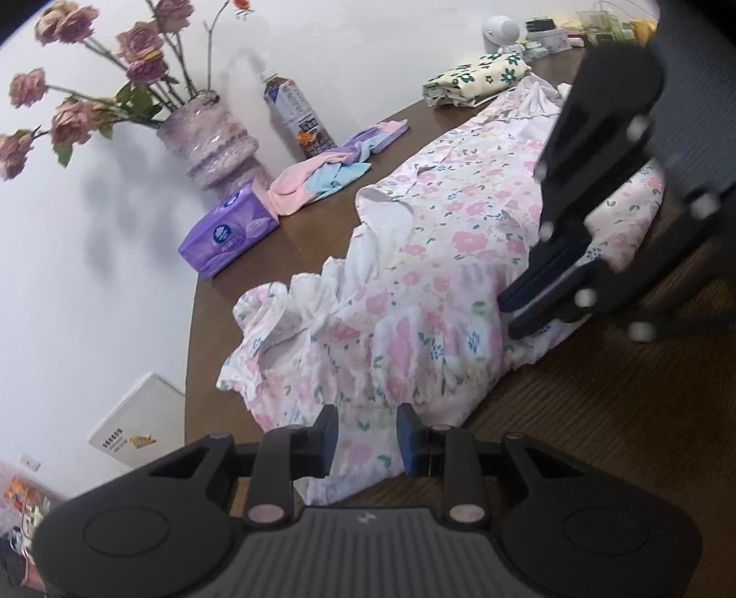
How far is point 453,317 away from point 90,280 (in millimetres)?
790

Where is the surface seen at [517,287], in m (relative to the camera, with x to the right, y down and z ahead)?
(0.067, -0.021, 0.144)

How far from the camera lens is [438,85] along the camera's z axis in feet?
1.443

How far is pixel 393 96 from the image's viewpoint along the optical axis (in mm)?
595

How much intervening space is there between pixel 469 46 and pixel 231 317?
776mm

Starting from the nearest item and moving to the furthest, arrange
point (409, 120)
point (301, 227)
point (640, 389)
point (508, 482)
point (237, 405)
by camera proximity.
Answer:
point (508, 482) < point (640, 389) < point (237, 405) < point (301, 227) < point (409, 120)

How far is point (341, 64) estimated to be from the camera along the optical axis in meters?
0.523

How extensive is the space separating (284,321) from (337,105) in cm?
56.0

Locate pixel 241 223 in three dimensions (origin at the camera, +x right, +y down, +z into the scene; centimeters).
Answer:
(-16.8, -14.6, 41.7)

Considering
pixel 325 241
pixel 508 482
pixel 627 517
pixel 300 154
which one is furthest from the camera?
pixel 300 154

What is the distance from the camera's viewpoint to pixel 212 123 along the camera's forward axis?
425 mm

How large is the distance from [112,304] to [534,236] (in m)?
0.820

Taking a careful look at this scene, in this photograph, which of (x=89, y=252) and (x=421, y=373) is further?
(x=89, y=252)

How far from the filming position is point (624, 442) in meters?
0.109

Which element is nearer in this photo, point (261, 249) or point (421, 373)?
point (421, 373)

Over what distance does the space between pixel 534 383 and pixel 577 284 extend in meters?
0.056

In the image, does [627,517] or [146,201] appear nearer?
[627,517]

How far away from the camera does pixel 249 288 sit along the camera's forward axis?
0.367 meters

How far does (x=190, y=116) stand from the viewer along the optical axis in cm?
40.0

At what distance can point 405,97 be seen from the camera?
0.602 m

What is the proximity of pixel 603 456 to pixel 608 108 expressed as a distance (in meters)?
0.139

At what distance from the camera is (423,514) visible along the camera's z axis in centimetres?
5.9

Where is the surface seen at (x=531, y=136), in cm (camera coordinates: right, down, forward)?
(16.9, -20.3, 28.3)
